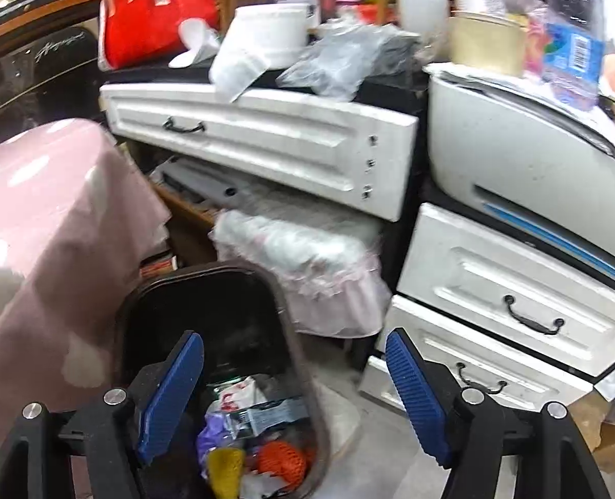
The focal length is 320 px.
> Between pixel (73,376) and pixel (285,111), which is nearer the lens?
pixel (73,376)
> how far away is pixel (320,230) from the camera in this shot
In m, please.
0.518 m
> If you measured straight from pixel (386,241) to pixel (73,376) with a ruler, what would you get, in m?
0.451 m
